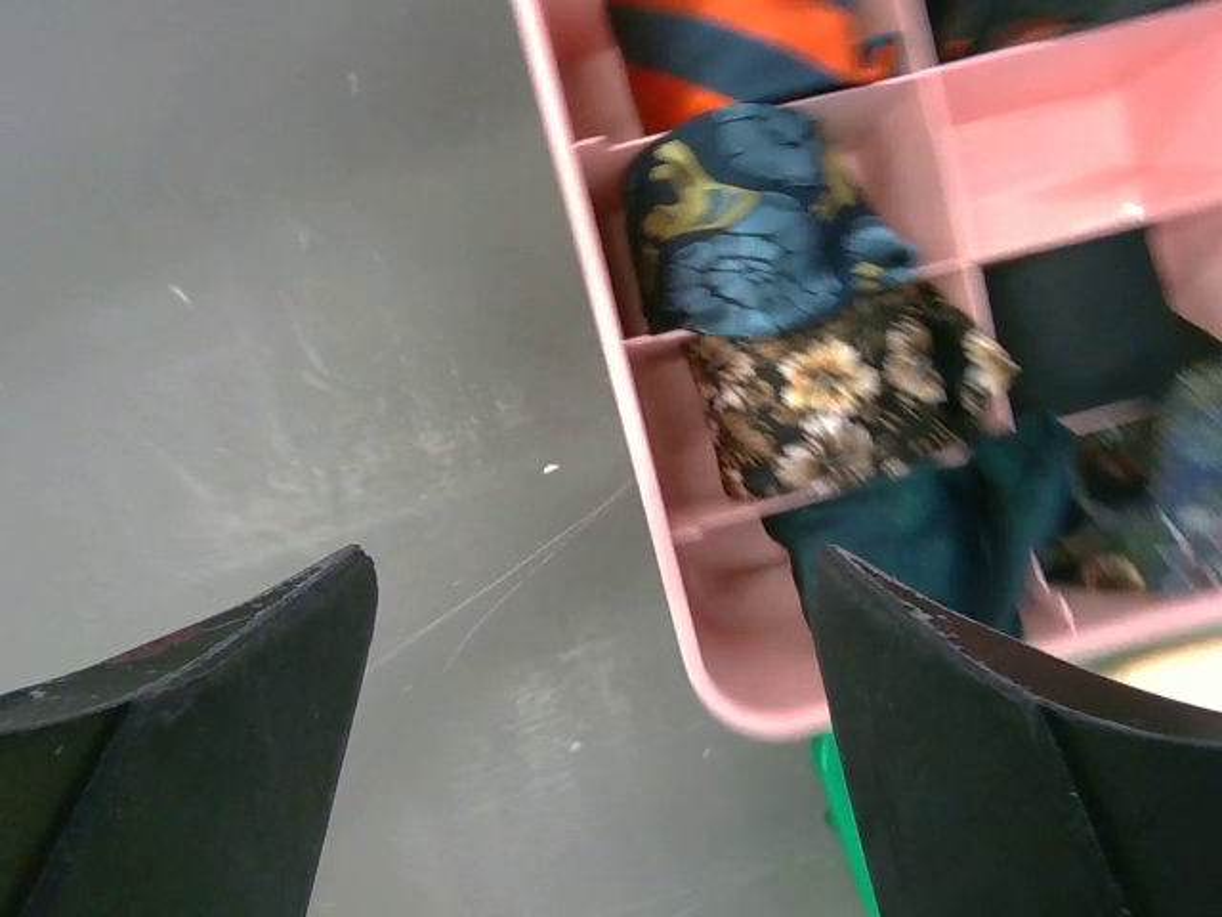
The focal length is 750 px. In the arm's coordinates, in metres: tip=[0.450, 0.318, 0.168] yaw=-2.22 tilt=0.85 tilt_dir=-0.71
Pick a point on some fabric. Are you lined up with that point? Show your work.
Fabric: pixel (757, 237)
Going straight down, the gripper lands at: (568, 504)
Offset right in the image ≈ 0.051 m
Offset up in the image ≈ 0.085 m
Image right, in the arm's axes = (cos(yaw), sin(yaw)) = (cos(-2.22), sin(-2.22)) = (-0.605, -0.797)
Image up, in the arm's axes = (-sin(yaw), cos(yaw)) = (0.797, -0.605)
Move = offset right × image right + offset up × image up = 0.051 × (-0.605, -0.797) + 0.085 × (0.797, -0.605) = (0.037, -0.092) m
Goal = tip + move = (0.450, 0.318) + (0.037, -0.092) = (0.487, 0.226) m
Distance to move = √(0.037² + (-0.092)²) = 0.099 m
Lined up (within 0.02 m)? 0.099 ≥ 0.02, so no
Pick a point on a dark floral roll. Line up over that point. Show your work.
Dark floral roll: pixel (829, 405)
Going straight down, the gripper lands at: (568, 504)
Offset right in the image ≈ 0.079 m
Offset up in the image ≈ 0.037 m
Image right, in the arm's axes = (cos(yaw), sin(yaw)) = (cos(-2.22), sin(-2.22)) = (-0.605, -0.797)
Image up, in the arm's axes = (-sin(yaw), cos(yaw)) = (0.797, -0.605)
Move = offset right × image right + offset up × image up = 0.079 × (-0.605, -0.797) + 0.037 × (0.797, -0.605) = (-0.018, -0.085) m
Goal = tip + move = (0.450, 0.318) + (-0.018, -0.085) = (0.432, 0.233) m
Distance to move = √((-0.018)² + (-0.085)²) = 0.087 m
Lined up to begin with (within 0.02 m)? 0.087 ≥ 0.02, so no
